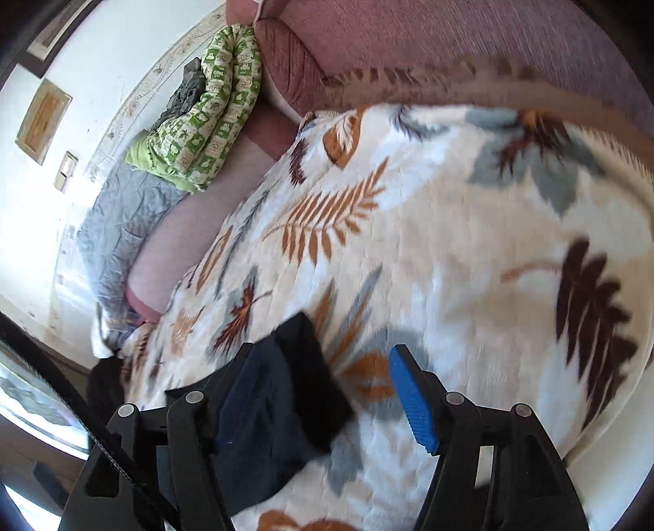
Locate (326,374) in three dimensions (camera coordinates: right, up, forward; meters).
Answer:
(0.002, -0.066, 0.171)

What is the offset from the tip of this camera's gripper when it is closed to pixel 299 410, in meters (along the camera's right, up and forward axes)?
(-0.017, -0.048, 0.020)

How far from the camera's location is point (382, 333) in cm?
16.1

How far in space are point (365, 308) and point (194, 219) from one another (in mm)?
608

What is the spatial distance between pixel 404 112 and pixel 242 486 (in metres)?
0.420

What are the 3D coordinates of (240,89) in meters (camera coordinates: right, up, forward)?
(-0.199, 0.458, 0.447)

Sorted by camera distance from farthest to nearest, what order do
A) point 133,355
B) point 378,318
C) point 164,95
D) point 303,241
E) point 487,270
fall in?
point 133,355 → point 164,95 → point 303,241 → point 378,318 → point 487,270

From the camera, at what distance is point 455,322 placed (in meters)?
0.129

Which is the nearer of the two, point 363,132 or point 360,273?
point 360,273

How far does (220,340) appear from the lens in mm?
323

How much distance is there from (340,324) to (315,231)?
133mm

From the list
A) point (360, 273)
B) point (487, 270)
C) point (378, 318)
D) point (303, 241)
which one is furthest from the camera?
point (303, 241)

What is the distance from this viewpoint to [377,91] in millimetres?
347

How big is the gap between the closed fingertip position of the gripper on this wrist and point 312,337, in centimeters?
6.9

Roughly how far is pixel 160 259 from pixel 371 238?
0.684m

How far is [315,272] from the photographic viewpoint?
247 millimetres

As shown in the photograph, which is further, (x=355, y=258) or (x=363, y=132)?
(x=363, y=132)

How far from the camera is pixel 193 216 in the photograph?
0.608m

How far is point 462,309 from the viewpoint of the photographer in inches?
5.10

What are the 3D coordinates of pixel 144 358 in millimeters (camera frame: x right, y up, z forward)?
(-576, -245, 630)

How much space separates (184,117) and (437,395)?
25.54 inches

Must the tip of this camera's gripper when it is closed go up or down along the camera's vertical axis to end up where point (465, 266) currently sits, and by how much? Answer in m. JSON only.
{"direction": "up", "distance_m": 0.046}

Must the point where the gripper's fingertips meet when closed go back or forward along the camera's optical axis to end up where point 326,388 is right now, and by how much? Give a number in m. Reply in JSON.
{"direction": "forward", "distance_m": 0.032}

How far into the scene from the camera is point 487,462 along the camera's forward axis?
3.13 inches

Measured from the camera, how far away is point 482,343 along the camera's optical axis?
112 mm

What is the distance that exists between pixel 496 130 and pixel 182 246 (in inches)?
29.04

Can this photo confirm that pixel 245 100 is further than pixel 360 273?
Yes
